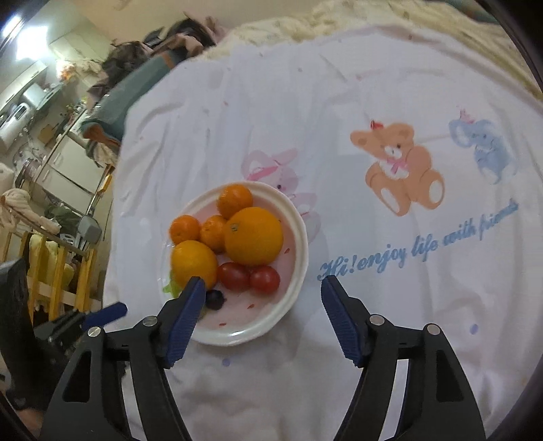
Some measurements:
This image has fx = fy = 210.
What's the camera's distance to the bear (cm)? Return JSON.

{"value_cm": 19.3}

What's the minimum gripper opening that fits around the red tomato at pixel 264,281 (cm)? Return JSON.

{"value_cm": 3.0}

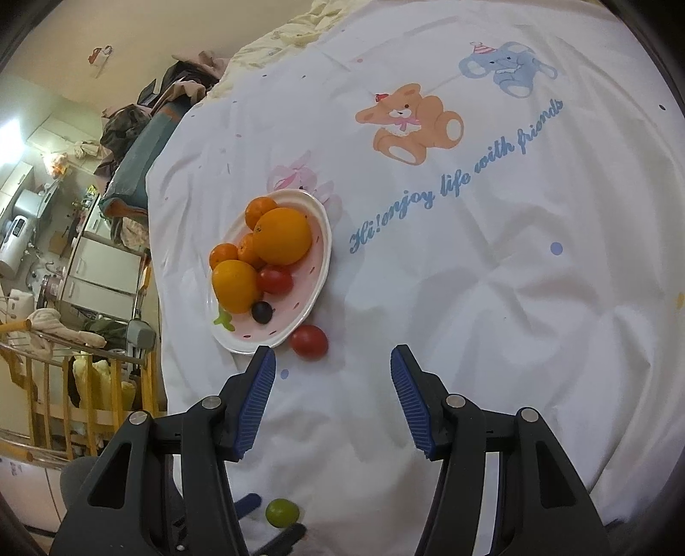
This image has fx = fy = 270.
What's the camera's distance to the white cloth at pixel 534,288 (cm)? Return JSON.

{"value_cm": 14.4}

